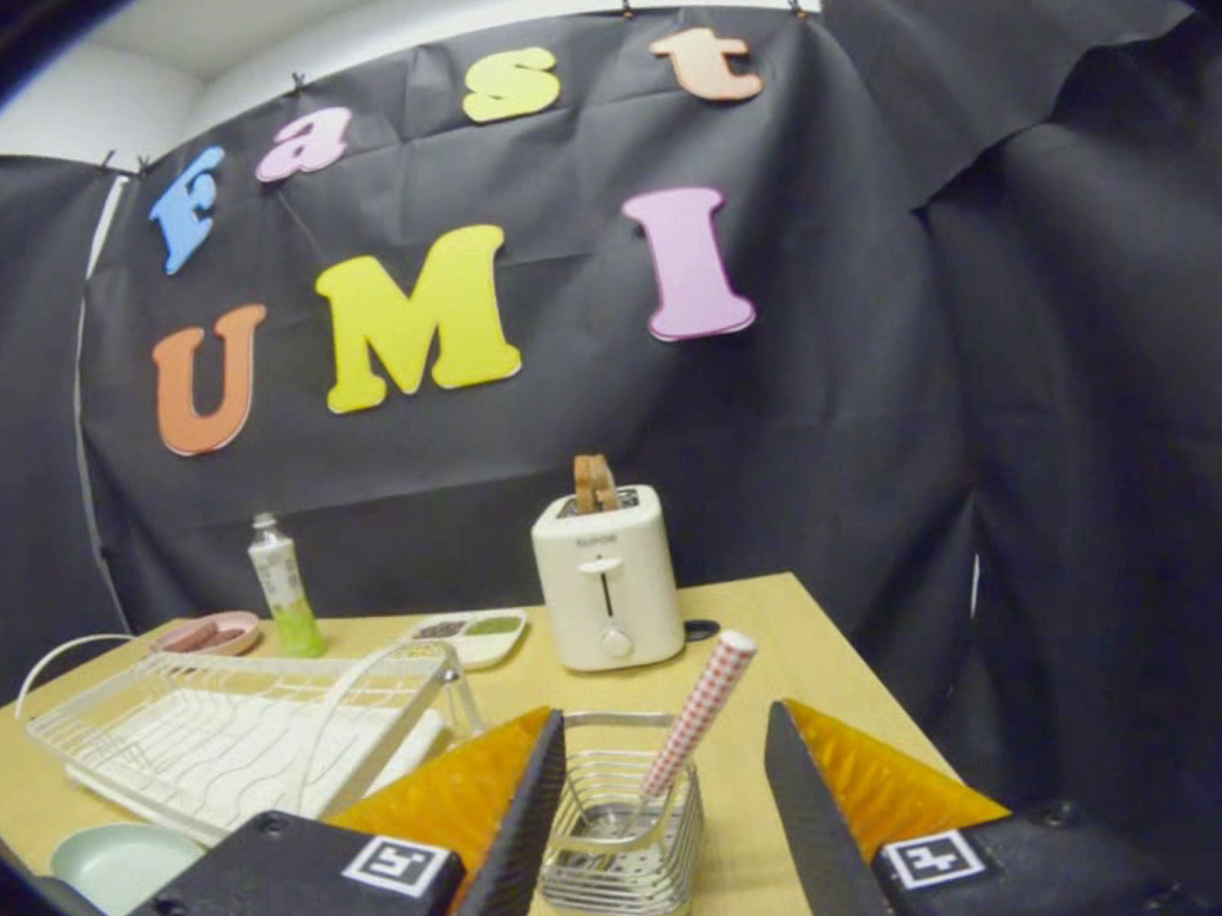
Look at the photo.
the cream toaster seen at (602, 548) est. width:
12.0 cm
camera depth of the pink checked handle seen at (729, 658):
16.5 cm
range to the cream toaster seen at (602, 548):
47.3 cm
